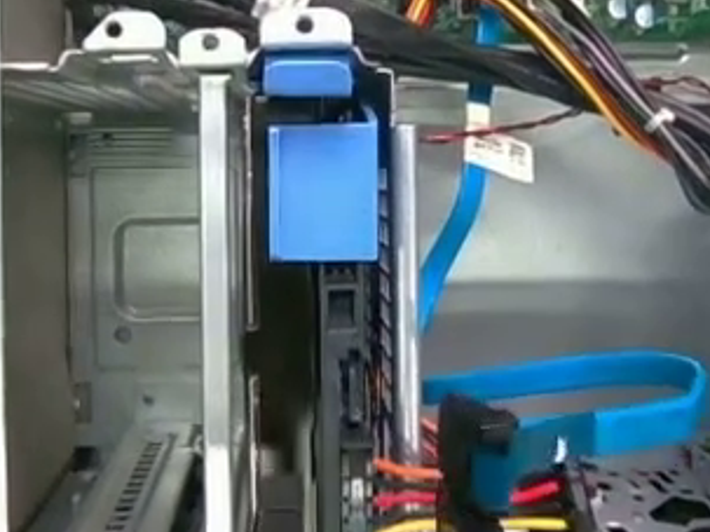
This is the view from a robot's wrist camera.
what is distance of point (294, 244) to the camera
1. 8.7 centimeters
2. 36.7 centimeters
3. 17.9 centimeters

3.

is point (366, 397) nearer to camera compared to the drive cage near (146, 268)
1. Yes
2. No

1.

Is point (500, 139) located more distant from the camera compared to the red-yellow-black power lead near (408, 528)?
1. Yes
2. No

1.

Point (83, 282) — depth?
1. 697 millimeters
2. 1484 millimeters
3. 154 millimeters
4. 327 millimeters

4.

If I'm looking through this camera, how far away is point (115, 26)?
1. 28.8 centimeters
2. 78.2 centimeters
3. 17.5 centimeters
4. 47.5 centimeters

3.

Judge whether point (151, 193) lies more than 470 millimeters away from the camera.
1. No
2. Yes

1.

